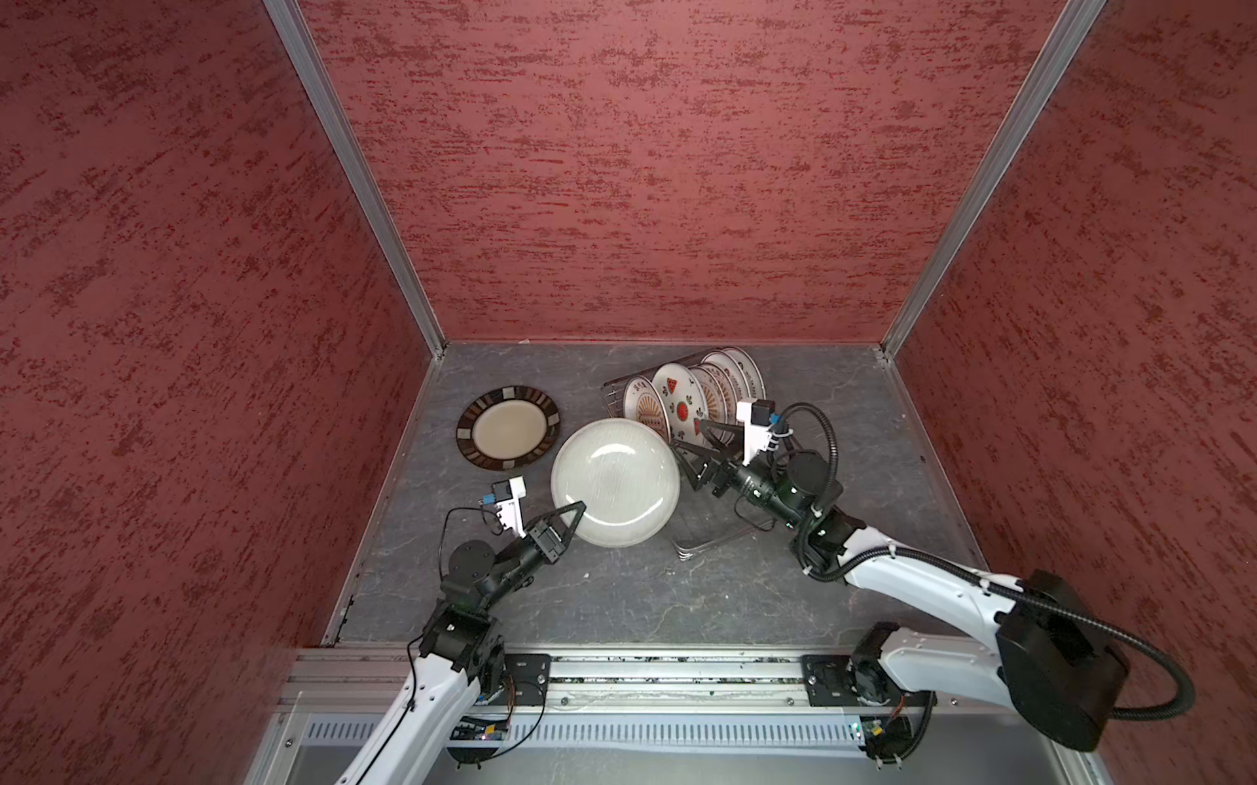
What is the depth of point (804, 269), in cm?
110.7
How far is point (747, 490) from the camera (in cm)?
67.3
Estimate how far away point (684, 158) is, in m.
0.901
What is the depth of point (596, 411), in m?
1.121
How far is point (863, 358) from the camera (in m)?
1.234
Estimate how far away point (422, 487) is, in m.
0.976
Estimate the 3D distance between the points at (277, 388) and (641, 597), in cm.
67.9
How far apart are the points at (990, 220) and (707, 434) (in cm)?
73.6
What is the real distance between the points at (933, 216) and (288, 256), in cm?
122.1
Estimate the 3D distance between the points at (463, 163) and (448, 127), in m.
0.065
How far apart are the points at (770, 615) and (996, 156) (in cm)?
94.1
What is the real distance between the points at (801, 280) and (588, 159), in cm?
56.1
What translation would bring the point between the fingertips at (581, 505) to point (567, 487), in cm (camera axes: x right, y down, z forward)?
-2.1, -3.1, -0.9
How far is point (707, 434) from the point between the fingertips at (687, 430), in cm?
5.2
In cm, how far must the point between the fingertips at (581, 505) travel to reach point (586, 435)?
11.6
